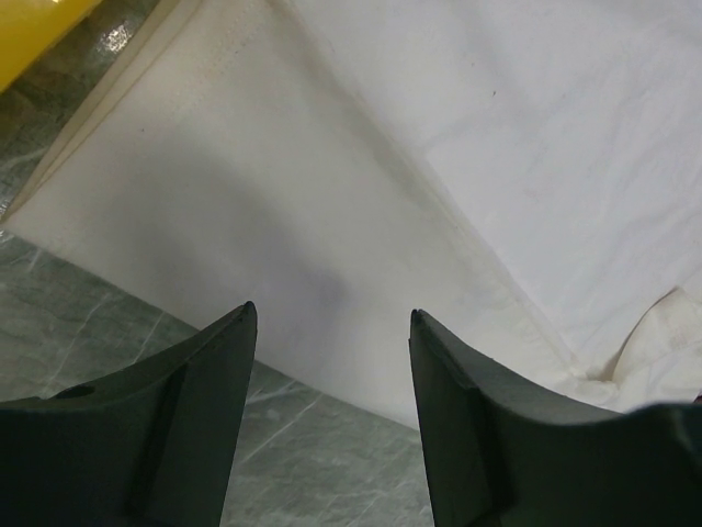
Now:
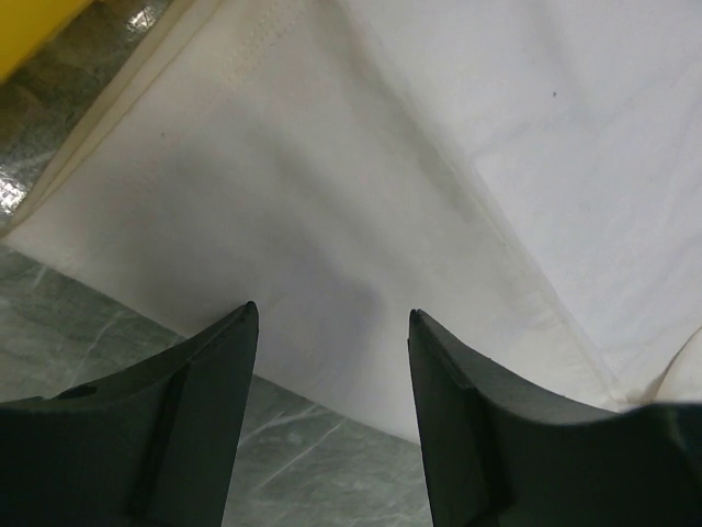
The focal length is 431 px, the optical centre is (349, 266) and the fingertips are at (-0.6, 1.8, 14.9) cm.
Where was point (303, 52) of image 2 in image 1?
[264, 58]
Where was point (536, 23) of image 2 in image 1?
[473, 30]
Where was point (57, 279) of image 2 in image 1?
[50, 263]
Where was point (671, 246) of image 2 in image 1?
[614, 232]
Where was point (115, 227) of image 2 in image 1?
[103, 213]
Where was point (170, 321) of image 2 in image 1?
[156, 300]
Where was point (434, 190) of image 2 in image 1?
[390, 180]
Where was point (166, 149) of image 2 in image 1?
[145, 143]
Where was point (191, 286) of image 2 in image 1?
[173, 269]
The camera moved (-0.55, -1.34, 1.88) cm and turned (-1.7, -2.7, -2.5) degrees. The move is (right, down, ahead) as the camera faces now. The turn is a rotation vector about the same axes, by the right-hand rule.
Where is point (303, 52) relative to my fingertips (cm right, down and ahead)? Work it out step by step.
Match in image 1: (264, 58)
Lens distortion: small
With the camera's turn undone = (264, 58) rotated by (1.7, 2.7, 2.5) degrees = (293, 41)
Shift in y = 41 - 52 = -11 px
Pixels from centre = 41 - 266 = -225 px
Depth = (focal length * move down - pixels from centre * move ahead) / shift = (431 * (-1.34) - (-225) * 1.88) / (-11) = (-577.54 - (-423)) / (-11) = -154.54 / (-11) = 14.0 cm
Right of the camera = (x - centre x) * depth / focal length = (303 - 349) * 14.0 / 431 = -1.5 cm
Down from the camera = (y - centre y) * depth / focal length = (52 - 266) * 14.0 / 431 = -7.0 cm
From the fingertips = (right, down, depth) - fingertips = (-1.5, -7.0, 14.0) - (-0.6, 1.8, 14.9) = (-0.9, -8.8, -0.9) cm
Would closing now pinch that exact spot? no
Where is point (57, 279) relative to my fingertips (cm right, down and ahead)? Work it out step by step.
Match in image 1: (50, 263)
Lens distortion: small
With the camera's turn undone = (50, 263) rotated by (1.7, 2.7, 2.5) degrees = (80, 238)
Shift in y = 238 - 279 = -41 px
Pixels from centre = 238 - 266 = -28 px
Depth = (focal length * move down - pixels from centre * move ahead) / shift = (431 * (-1.34) - (-28) * 1.88) / (-41) = (-577.54 - (-52.64)) / (-41) = -524.9 / (-41) = 12.8 cm
Right of the camera = (x - centre x) * depth / focal length = (57 - 349) * 12.8 / 431 = -8.7 cm
Down from the camera = (y - centre y) * depth / focal length = (279 - 266) * 12.8 / 431 = 0.4 cm
From the fingertips = (right, down, depth) - fingertips = (-8.7, 0.4, 12.8) - (-0.6, 1.8, 14.9) = (-8.1, -1.4, -2.1) cm
Would closing now pinch that exact spot? no
